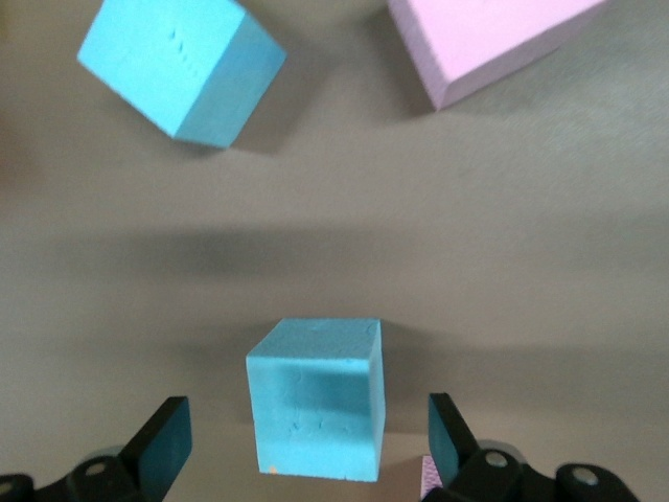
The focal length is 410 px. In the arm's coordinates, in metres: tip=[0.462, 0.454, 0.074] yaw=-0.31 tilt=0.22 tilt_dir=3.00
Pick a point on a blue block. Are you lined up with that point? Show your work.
Blue block: at (315, 370)
Going straight down, the gripper lands at: (322, 377)
Gap right in the image ~ -0.003 m
Gap up in the image ~ 0.003 m
Image right, in the arm's axes = (cos(yaw), sin(yaw)) = (cos(-0.31), sin(-0.31)) = (0.952, -0.305)
Image up, in the arm's axes = (-sin(yaw), cos(yaw)) = (0.305, 0.952)
Move = gap right * image right + gap up * image up = -0.003 * (0.952, -0.305) + 0.003 * (0.305, 0.952) = (-0.002, 0.004) m
Goal = tip + move = (0.462, 0.454) + (-0.002, 0.004) = (0.460, 0.458) m
Length of the move = sqrt((-0.002)**2 + 0.004**2) = 0.004 m
Lined up (within 0.02 m)? 0.004 < 0.02, so yes
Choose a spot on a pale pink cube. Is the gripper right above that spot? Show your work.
Pale pink cube: at (465, 44)
Going straight down, the gripper lands at: (322, 377)
Gap right in the image ~ 0.058 m
Gap up in the image ~ 0.137 m
Image right, in the arm's axes = (cos(yaw), sin(yaw)) = (cos(-0.31), sin(-0.31)) = (0.952, -0.305)
Image up, in the arm's axes = (-sin(yaw), cos(yaw)) = (0.305, 0.952)
Move = gap right * image right + gap up * image up = 0.058 * (0.952, -0.305) + 0.137 * (0.305, 0.952) = (0.097, 0.113) m
Goal = tip + move = (0.462, 0.454) + (0.097, 0.113) = (0.559, 0.567) m
Length of the move = sqrt(0.097**2 + 0.113**2) = 0.149 m
Lined up (within 0.02 m)? 0.149 >= 0.02, so no
